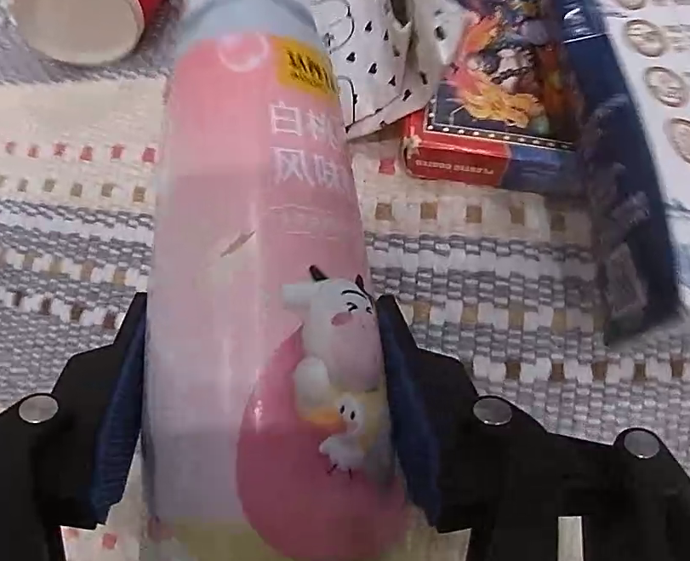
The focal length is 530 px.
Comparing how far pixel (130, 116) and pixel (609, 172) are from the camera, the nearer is pixel (609, 172).
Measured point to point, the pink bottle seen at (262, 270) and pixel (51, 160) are 11.9 centimetres apart.
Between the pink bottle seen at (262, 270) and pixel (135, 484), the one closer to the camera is the pink bottle seen at (262, 270).
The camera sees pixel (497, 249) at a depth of 13.9 centimetres.
